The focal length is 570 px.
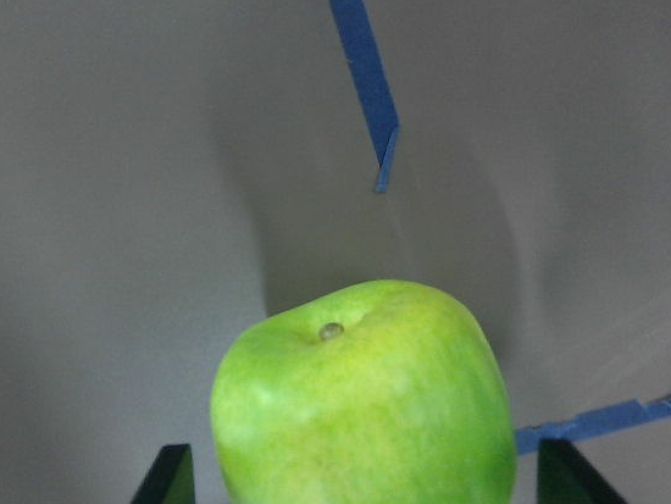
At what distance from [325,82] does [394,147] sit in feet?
0.10

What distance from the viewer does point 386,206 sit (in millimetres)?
185

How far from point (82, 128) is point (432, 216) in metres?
0.12

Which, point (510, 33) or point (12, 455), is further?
point (12, 455)

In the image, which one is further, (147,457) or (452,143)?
(147,457)

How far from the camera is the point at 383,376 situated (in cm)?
12.9

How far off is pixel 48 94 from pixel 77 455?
13.2 centimetres

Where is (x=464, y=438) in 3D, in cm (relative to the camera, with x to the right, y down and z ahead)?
(2.9, 4.2, 12.9)

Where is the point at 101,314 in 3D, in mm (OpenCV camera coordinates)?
(-83, 22, 199)

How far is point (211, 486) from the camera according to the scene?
0.694ft

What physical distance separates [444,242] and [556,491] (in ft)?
0.26

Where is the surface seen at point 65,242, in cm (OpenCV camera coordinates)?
(-9.4, -0.3, 19.4)

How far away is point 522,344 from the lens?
0.631ft

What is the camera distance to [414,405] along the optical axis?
12.7cm

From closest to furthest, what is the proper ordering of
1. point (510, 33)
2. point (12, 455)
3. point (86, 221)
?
1. point (510, 33)
2. point (86, 221)
3. point (12, 455)

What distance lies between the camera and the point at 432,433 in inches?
4.99

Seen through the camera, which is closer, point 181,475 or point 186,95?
point 181,475

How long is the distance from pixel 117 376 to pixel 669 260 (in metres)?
0.19

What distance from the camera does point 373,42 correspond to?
0.571 ft

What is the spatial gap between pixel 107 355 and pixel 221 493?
0.219 feet

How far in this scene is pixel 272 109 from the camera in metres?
0.18

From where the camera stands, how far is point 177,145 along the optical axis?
7.26 inches

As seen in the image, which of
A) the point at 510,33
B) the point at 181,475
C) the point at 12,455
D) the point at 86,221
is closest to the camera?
the point at 181,475
